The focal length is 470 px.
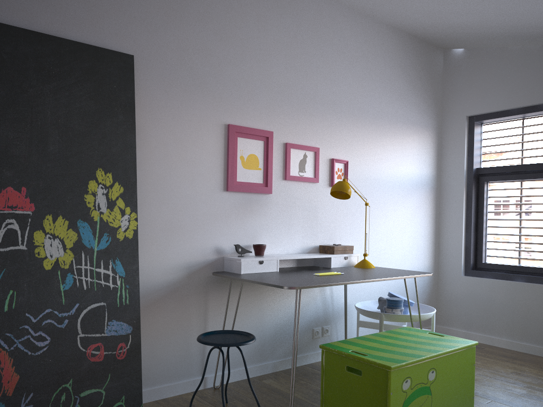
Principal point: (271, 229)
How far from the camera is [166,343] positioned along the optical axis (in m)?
2.86

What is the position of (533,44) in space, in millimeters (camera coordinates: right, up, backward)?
(2206, 1561, -3958)

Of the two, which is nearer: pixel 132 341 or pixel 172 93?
pixel 132 341

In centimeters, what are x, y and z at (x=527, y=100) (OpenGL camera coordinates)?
(220, 110, -404)

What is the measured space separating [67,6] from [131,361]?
6.24ft

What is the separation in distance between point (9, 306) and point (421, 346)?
6.87ft

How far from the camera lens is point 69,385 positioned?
232 centimetres

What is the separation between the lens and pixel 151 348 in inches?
110

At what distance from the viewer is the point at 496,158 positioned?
14.5ft

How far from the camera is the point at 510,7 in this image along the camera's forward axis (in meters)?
3.17

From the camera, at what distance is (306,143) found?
3.54 m

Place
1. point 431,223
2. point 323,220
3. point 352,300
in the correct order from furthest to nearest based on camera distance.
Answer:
1. point 431,223
2. point 352,300
3. point 323,220

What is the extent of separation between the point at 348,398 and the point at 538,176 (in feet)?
9.43

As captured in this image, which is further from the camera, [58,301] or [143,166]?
[143,166]

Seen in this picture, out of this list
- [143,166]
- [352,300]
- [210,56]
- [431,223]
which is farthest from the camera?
[431,223]

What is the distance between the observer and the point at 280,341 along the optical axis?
3.43 m

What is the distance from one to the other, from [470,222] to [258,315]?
241 cm

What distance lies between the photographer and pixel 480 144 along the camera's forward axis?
4.53 m

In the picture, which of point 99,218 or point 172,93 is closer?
point 99,218

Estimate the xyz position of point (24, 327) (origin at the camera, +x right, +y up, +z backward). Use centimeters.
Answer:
(-116, -46, -221)

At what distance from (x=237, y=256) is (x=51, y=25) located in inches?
65.8

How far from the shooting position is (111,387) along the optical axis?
2.44m

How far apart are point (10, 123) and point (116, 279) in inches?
36.2
